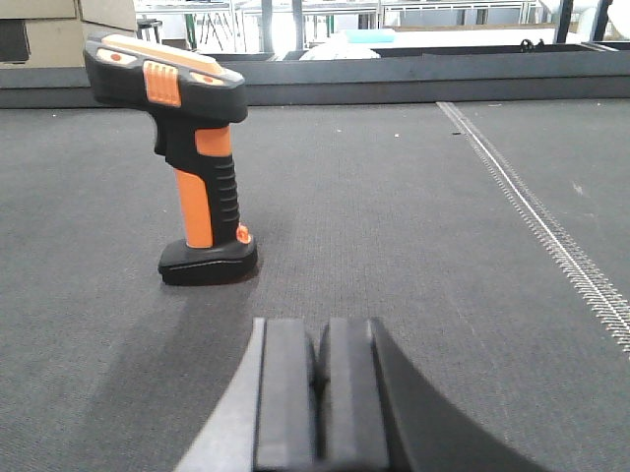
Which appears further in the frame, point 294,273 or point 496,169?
point 496,169

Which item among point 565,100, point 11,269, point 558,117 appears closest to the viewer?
point 11,269

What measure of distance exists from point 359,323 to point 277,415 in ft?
0.10

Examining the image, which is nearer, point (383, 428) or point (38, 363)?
point (383, 428)

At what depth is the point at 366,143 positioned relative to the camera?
721 mm

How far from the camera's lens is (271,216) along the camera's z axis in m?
0.50

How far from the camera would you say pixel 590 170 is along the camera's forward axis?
59.5 centimetres

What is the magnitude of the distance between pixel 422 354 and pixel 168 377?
0.521ft

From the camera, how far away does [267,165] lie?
64.6 centimetres

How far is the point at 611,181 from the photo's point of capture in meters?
0.56

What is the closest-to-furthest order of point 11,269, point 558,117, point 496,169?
point 11,269, point 496,169, point 558,117

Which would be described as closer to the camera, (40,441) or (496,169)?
(40,441)

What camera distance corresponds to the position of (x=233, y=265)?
15.14 inches

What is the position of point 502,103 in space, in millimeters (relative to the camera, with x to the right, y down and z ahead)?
(336, -215, 898)

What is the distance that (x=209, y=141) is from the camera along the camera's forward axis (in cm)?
34.8

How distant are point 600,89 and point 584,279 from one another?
675 mm

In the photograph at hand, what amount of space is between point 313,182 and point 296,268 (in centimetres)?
19.9

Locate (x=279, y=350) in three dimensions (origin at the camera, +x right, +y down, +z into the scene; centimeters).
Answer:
(-0.8, 2.5, 9.6)

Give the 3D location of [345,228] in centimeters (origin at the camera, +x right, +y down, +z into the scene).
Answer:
(2.7, 0.7, 47.4)

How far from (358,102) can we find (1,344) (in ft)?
2.42

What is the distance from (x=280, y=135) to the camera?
0.77 metres

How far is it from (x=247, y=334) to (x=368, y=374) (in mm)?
257

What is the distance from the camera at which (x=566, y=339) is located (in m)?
0.32
